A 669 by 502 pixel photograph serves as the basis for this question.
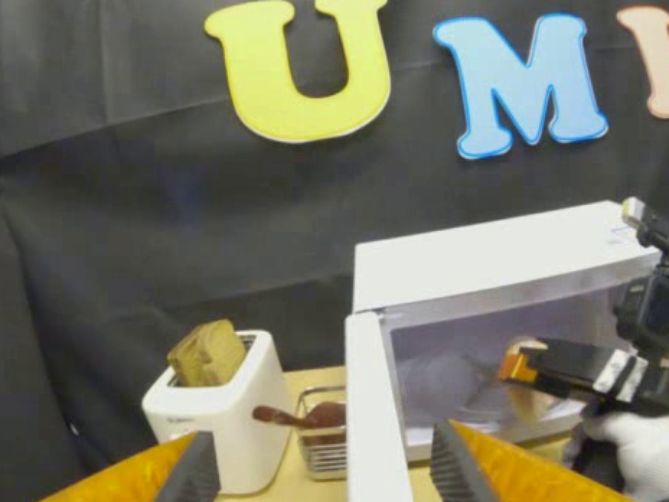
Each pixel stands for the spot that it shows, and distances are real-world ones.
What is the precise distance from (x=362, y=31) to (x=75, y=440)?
1.162 meters

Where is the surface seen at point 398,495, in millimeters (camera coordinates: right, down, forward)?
(34, 143, 205)

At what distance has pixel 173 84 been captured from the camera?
2.560ft

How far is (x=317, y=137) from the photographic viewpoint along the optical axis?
0.823 m

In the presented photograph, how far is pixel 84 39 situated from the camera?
29.71 inches

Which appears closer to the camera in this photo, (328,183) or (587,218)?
(587,218)

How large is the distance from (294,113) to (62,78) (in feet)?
1.606

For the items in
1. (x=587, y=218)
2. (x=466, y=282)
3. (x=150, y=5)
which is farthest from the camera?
(x=150, y=5)

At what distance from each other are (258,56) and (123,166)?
0.350 metres

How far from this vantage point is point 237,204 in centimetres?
82.0

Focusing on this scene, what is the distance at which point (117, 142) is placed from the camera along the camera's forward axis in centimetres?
77.6

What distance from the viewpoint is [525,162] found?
2.866 ft

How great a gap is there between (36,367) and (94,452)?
315mm

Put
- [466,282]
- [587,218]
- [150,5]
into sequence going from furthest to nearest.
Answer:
[150,5] > [587,218] > [466,282]

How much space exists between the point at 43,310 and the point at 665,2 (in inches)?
67.91

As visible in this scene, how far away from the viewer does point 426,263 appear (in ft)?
1.866

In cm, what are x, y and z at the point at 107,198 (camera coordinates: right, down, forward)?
(-42.9, -10.9, 78.9)

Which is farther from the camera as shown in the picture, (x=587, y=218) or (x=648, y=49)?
(x=648, y=49)

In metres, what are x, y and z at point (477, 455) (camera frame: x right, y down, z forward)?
(0.044, 0.071, 0.123)

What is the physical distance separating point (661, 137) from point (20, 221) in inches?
56.32

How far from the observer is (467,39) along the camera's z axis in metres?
0.824

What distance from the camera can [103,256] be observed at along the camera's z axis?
79.9 centimetres
